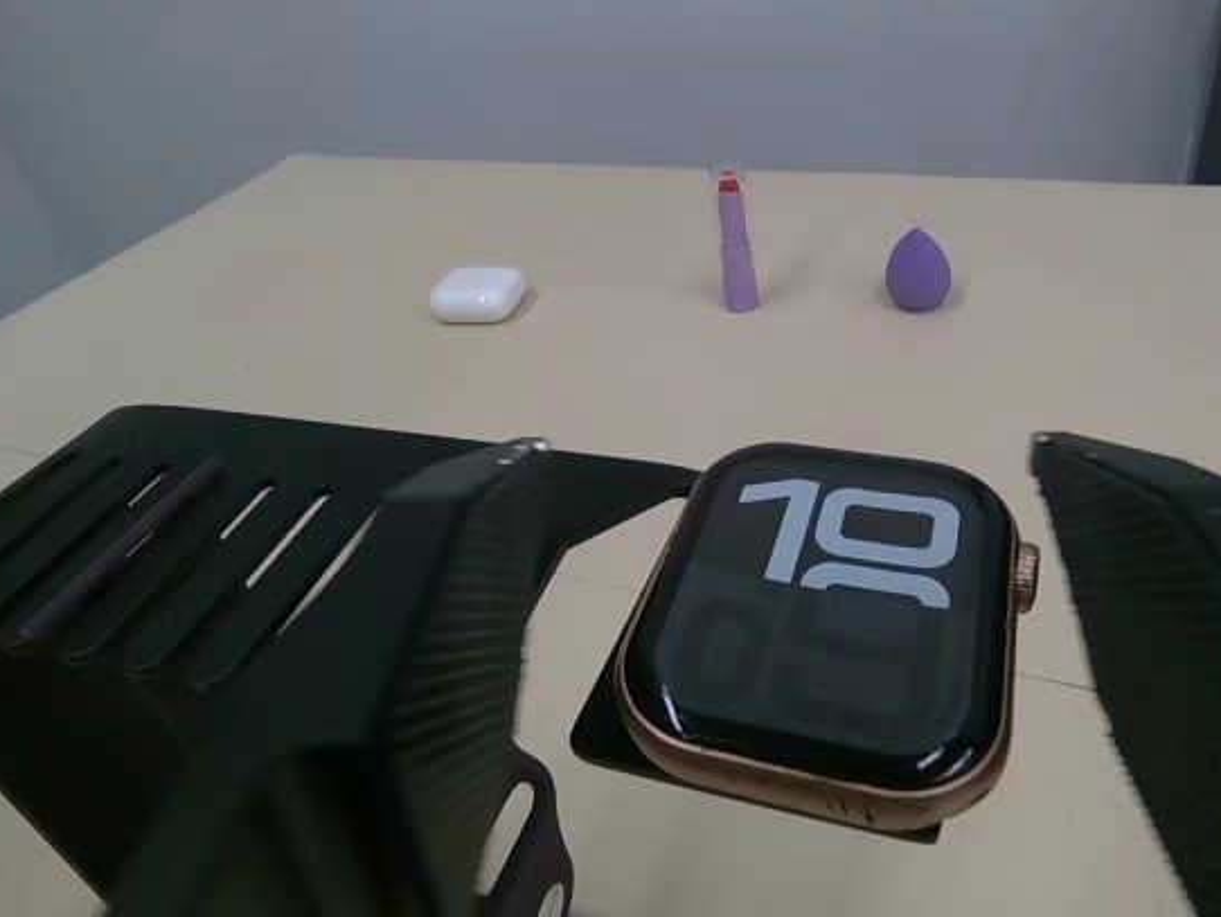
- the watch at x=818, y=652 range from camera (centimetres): 8.8
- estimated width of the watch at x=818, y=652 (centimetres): 3.8
